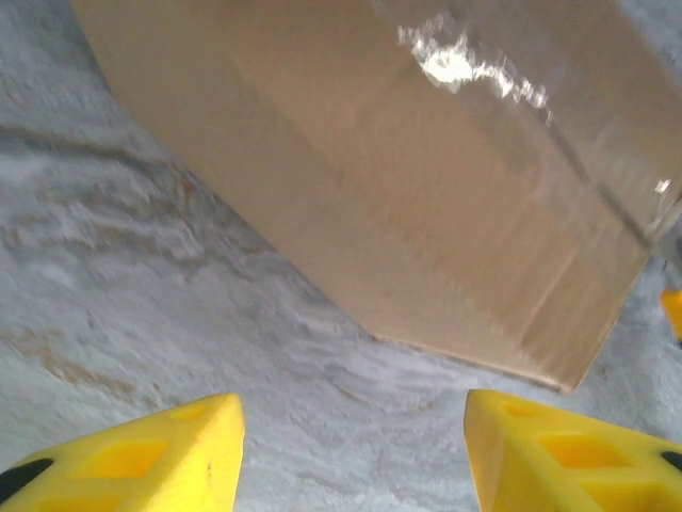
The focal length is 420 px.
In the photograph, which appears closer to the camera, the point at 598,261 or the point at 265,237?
the point at 598,261

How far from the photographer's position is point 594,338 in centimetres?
14.3

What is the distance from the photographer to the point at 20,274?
0.22 metres

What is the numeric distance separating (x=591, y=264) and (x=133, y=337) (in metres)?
0.23

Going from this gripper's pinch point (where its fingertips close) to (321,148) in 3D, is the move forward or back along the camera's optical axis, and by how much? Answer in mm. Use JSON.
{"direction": "forward", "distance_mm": 26}

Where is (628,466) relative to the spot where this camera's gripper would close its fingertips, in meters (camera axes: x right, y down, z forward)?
(0.039, -0.005, -0.033)

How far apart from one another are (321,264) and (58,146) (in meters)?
0.17

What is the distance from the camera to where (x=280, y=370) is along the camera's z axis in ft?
0.88

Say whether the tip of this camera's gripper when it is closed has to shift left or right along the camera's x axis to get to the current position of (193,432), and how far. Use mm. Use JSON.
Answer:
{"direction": "left", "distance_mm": 27}

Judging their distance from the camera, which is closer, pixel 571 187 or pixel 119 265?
pixel 571 187

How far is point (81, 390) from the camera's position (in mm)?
228

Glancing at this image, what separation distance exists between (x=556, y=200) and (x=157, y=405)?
0.23 m

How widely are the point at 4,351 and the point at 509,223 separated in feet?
0.83

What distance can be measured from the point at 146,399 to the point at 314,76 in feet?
0.69

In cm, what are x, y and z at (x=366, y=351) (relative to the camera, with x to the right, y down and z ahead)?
(1.4, 6.5, 28.9)

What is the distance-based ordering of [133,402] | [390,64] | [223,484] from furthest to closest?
[133,402] > [390,64] > [223,484]

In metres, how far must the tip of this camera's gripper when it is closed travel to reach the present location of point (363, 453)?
0.21

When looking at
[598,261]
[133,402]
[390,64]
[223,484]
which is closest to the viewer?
[223,484]

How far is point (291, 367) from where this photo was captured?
270 millimetres

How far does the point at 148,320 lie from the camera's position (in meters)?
0.24

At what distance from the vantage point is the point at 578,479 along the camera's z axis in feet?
0.18

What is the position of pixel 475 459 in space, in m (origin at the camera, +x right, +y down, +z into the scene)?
(0.027, 0.042, 0.086)

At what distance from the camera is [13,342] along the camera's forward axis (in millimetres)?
219

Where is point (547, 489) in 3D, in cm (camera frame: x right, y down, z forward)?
(2.7, 3.1, 5.6)

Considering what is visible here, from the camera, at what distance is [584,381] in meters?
0.36

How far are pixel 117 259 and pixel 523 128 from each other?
0.727 feet

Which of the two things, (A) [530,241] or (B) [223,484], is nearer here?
(B) [223,484]
